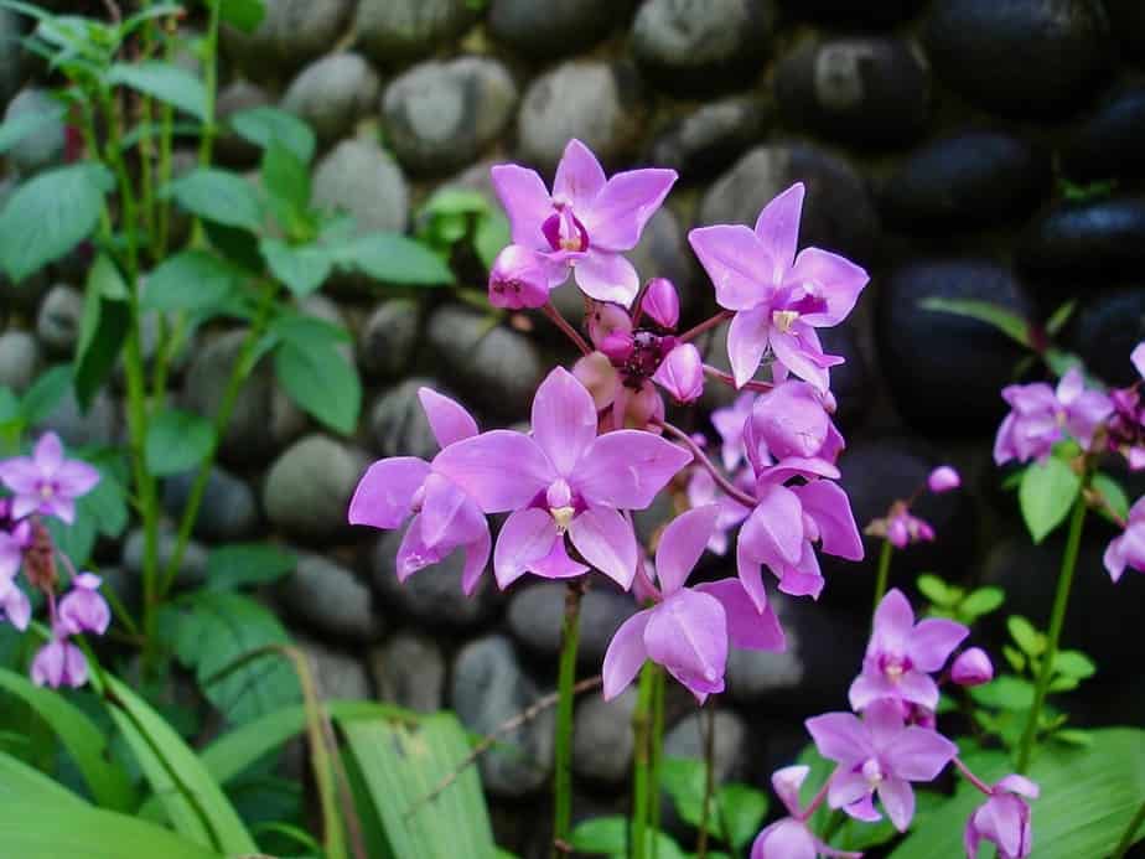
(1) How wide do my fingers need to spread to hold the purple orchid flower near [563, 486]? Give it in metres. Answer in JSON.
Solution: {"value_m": 0.042}
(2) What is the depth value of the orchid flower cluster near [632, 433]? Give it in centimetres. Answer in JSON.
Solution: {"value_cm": 21.5}
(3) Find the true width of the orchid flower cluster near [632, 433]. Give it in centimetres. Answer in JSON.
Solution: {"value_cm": 9.0}
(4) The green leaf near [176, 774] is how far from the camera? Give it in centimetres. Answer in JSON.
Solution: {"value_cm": 31.8}
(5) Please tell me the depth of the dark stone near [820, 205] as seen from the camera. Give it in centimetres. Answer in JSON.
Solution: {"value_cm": 48.9}
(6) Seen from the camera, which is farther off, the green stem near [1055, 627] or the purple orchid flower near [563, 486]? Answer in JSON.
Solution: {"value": "green stem"}
